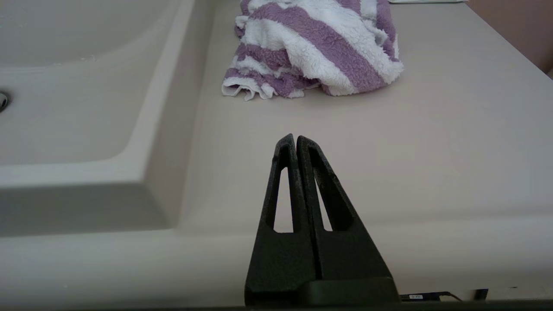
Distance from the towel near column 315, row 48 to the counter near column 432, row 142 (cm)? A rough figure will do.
I'd say 13 centimetres.

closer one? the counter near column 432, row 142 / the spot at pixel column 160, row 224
The spot at pixel column 160, row 224.

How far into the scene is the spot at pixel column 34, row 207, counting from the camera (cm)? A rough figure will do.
Roughly 17 centimetres from the viewpoint.

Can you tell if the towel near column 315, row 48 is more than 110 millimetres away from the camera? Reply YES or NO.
YES

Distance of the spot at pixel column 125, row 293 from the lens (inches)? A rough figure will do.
Maybe 7 inches.

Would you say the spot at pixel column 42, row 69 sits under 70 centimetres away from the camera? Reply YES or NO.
YES

